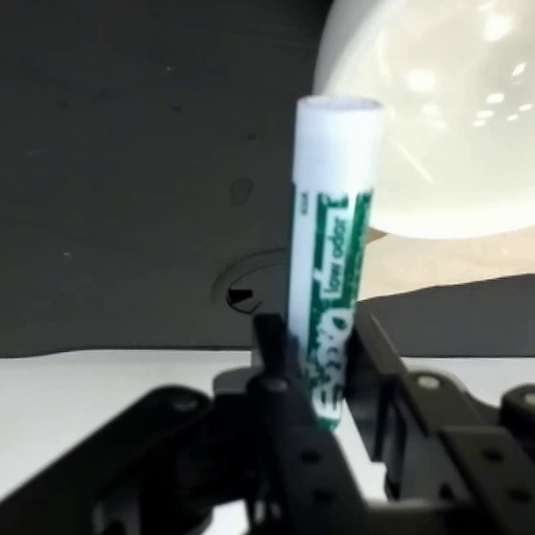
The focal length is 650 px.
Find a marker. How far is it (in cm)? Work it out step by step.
Location: (340, 121)
Edges: (290, 257), (361, 266)
Size in pixels = sqrt((361 - 290)^2 + (266 - 257)^2) = 72 px
Actual size ≈ 1.5 cm
Depth = focal length * actual size / size in pixels = 650 * 1.5 / 72 = 13.5 cm
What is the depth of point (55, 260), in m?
0.33
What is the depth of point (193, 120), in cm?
26.0
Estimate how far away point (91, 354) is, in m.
0.42
